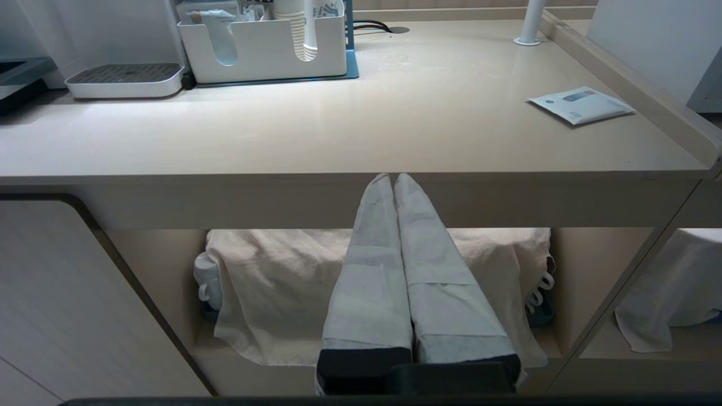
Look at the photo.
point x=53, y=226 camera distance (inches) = 20
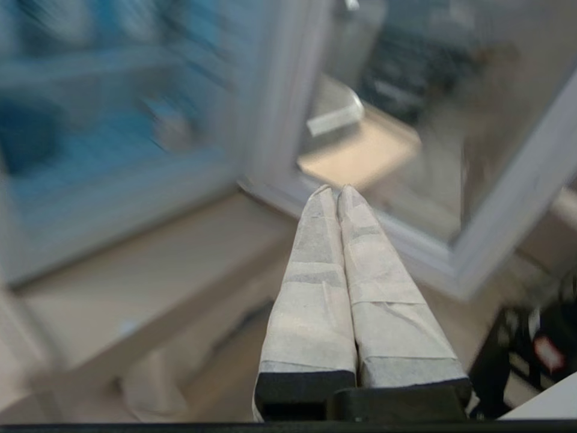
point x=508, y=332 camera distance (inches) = 23
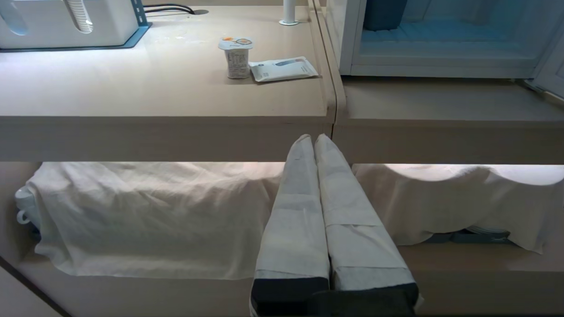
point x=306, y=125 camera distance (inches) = 19
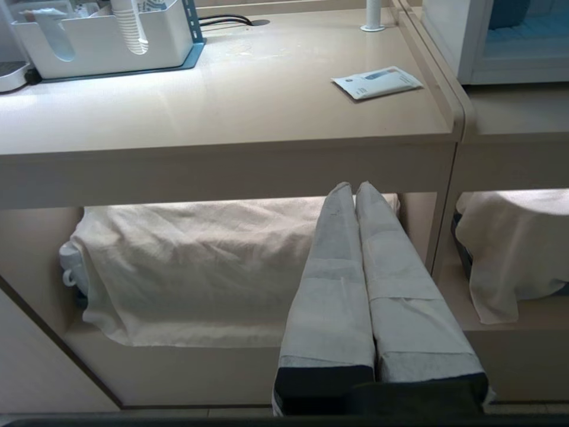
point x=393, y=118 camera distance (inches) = 21
